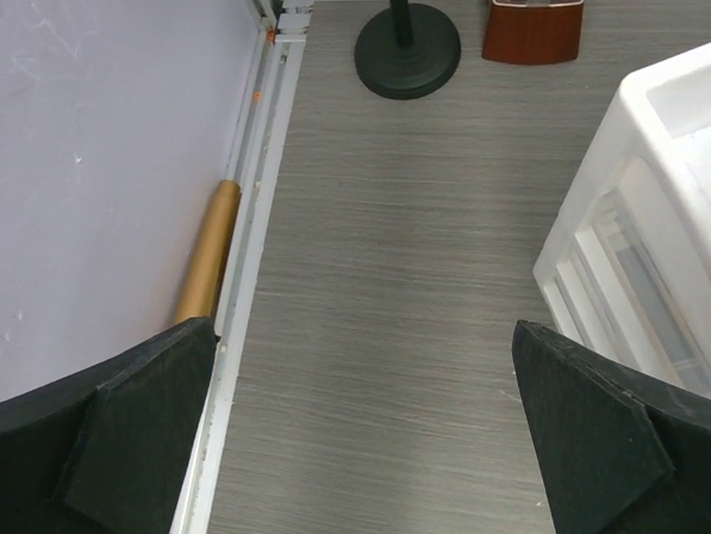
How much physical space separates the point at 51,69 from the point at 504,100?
0.383 m

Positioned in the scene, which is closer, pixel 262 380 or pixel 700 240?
pixel 700 240

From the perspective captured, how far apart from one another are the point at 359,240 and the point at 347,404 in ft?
0.495

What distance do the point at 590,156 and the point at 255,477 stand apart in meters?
0.367

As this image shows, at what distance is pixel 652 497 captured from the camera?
0.076 metres

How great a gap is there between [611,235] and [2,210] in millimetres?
362

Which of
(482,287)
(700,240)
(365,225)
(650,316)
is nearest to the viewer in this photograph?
(700,240)

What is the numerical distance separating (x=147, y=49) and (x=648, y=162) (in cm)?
40.4

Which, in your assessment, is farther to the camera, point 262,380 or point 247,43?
point 247,43

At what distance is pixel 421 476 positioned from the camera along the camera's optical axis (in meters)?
0.419

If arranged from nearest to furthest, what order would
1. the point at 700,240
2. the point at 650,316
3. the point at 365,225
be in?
the point at 700,240, the point at 650,316, the point at 365,225

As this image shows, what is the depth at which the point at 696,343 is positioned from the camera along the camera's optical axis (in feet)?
0.735

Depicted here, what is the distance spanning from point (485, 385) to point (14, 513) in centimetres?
39.8

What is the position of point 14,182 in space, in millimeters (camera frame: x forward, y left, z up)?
(329, 216, 53)

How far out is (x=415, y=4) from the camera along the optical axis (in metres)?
0.537

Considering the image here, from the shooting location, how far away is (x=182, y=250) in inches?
20.40

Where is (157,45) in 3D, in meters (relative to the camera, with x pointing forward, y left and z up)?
(0.450, 0.172, 0.192)

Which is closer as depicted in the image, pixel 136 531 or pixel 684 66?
pixel 136 531

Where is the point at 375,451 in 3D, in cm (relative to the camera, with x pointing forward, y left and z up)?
(43.1, -1.7, -15.5)

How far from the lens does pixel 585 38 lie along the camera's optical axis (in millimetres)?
502

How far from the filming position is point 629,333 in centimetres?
28.4

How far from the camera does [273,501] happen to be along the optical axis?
1.432 ft

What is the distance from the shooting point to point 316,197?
1.677ft
